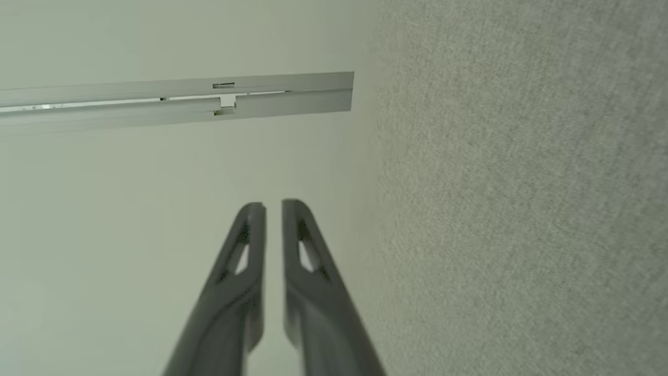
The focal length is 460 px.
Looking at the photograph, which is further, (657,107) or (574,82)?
(574,82)

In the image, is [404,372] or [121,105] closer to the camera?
[404,372]

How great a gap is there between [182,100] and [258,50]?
0.137 m

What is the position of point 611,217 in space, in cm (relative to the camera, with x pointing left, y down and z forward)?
(-9.2, 1.0, 16.9)

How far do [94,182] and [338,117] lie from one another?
419mm

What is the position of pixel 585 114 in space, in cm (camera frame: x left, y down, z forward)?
(-8.8, -2.6, 17.5)

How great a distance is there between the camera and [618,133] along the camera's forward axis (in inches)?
6.43

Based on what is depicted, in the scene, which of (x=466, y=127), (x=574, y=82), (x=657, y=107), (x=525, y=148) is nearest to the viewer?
(x=657, y=107)

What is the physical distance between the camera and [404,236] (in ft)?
1.112

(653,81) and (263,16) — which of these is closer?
(653,81)

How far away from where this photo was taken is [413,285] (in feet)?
1.084

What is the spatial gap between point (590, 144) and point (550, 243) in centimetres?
4.4

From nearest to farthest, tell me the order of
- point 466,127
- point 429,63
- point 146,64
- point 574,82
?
point 574,82, point 466,127, point 429,63, point 146,64

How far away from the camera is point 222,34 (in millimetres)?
636

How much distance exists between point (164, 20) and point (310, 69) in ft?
0.755

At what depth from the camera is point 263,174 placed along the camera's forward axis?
77.1 cm

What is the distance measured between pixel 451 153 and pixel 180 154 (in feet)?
1.777

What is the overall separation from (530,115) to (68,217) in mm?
748

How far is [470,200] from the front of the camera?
0.250 meters

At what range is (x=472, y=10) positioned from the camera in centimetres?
23.9

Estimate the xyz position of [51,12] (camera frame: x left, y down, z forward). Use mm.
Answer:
(373, -235, 544)

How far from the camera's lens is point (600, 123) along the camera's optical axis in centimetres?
17.0

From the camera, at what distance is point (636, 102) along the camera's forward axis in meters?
0.156
